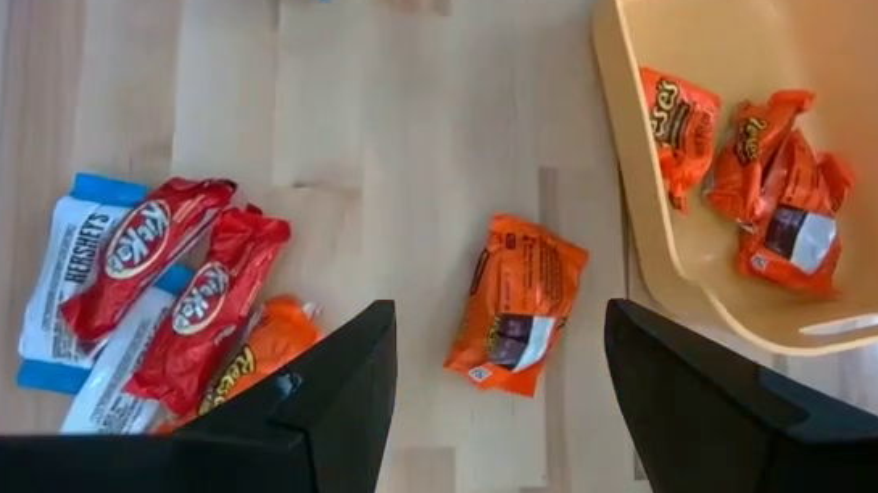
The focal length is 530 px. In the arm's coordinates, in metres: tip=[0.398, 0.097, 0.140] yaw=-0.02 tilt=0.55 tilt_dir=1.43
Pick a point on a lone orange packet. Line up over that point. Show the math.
Lone orange packet: pixel (514, 302)
Where the gripper would land: (469, 332)
Error right in the image ≈ 0.020 m
Error up in the image ≈ 0.013 m
Image right, in the arm's axes = (cos(yaw), sin(yaw)) = (cos(-0.02), sin(-0.02)) = (1.000, -0.020)
Image up, in the arm's axes = (-sin(yaw), cos(yaw)) = (0.020, 1.000)
Move = error right * image right + error up * image up = 0.020 * (1.000, -0.020) + 0.013 * (0.020, 1.000) = (0.020, 0.013) m
Goal = tip + move = (0.398, 0.097) + (0.020, 0.013) = (0.418, 0.110) m
Distance to move = sqrt(0.020^2 + 0.013^2) = 0.024 m
Already lined up (within 0.02 m)? 0.024 >= 0.02, so no
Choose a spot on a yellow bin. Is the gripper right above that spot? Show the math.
Yellow bin: pixel (791, 49)
Where the gripper would land: (469, 332)
Error right in the image ≈ 0.183 m
Error up in the image ≈ 0.156 m
Image right, in the arm's axes = (cos(yaw), sin(yaw)) = (cos(-0.02), sin(-0.02)) = (1.000, -0.020)
Image up, in the arm's axes = (-sin(yaw), cos(yaw)) = (0.020, 1.000)
Move = error right * image right + error up * image up = 0.183 * (1.000, -0.020) + 0.156 * (0.020, 1.000) = (0.186, 0.152) m
Goal = tip + move = (0.398, 0.097) + (0.186, 0.152) = (0.584, 0.249) m
Distance to move = sqrt(0.186^2 + 0.152^2) = 0.240 m
Lined up (within 0.02 m)? 0.240 >= 0.02, so no
